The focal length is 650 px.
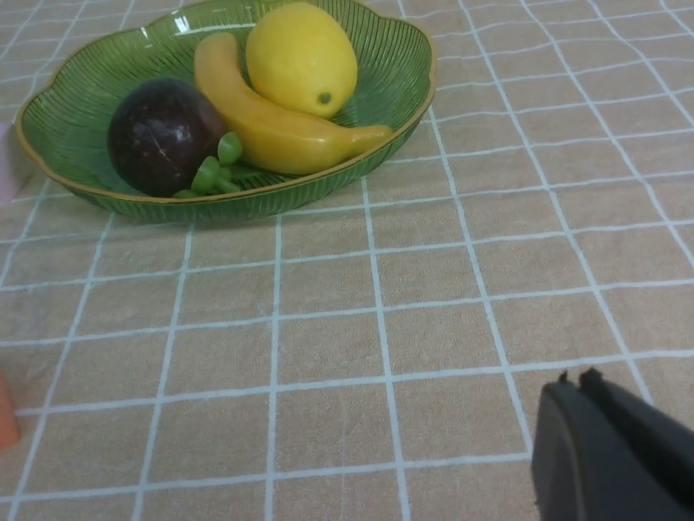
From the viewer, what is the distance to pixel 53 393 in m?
0.280

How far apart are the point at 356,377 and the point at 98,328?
127 mm

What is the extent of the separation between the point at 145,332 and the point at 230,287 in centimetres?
4.5

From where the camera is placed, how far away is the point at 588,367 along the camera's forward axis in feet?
0.870

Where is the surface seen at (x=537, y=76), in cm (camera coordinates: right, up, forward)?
(12.5, 12.1, 44.2)

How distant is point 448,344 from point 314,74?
177mm

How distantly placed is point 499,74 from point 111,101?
26.4cm

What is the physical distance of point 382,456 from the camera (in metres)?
0.244

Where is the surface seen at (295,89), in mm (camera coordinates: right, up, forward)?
(-29, 97, 373)

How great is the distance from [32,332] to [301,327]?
12.9 centimetres

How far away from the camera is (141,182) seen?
34.7 cm

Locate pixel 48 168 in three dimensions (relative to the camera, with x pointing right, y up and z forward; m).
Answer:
(-0.155, 0.047, 0.337)

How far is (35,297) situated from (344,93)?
0.662 feet

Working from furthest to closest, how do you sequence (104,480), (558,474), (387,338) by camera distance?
(387,338), (104,480), (558,474)

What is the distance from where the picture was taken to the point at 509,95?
0.427 metres

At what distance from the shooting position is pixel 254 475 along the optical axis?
243 millimetres

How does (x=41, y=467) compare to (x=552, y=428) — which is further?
(x=41, y=467)

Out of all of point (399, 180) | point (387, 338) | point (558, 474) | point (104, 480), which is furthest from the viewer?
point (399, 180)

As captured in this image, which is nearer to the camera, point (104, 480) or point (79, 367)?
point (104, 480)

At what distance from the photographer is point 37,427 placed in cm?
26.7

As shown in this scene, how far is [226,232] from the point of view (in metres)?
0.350

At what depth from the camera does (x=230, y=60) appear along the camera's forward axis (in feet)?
1.345

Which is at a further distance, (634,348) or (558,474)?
(634,348)
